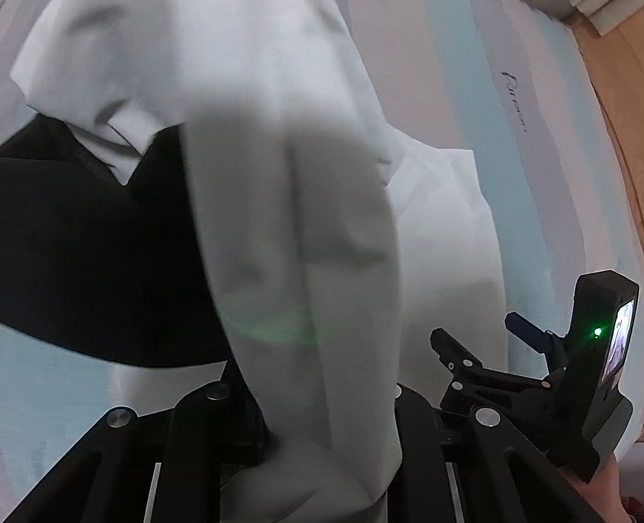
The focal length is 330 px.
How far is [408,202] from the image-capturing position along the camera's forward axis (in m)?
0.30

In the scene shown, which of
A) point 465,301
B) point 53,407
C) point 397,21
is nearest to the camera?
point 53,407

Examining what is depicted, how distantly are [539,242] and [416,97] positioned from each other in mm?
260

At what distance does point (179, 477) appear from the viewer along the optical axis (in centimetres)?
5.0

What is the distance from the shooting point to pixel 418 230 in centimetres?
29.7

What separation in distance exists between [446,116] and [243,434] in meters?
0.43

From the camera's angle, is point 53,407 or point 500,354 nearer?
point 53,407

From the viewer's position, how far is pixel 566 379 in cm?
14.9

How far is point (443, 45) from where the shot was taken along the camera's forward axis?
406 mm

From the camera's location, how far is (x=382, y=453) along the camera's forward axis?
0.06 metres

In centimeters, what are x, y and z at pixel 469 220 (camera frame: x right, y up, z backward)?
(16.1, 4.4, -32.5)

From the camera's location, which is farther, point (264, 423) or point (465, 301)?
point (465, 301)

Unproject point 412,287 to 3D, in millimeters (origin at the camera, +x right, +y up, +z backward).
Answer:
(81, -23, -282)

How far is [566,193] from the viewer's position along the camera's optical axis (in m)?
0.44

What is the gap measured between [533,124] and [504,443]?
1.955 ft

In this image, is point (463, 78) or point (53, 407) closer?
point (53, 407)

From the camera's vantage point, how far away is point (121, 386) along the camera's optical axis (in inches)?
7.37

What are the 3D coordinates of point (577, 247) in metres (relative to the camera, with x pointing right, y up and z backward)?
(0.429, 0.021, -0.418)

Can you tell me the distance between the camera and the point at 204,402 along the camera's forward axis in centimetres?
7.7

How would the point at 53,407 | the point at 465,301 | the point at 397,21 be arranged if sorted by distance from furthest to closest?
the point at 397,21 > the point at 465,301 > the point at 53,407

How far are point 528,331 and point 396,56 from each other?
1.232 ft

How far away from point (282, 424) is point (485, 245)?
1.046 feet

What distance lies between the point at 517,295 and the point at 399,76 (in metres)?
0.31
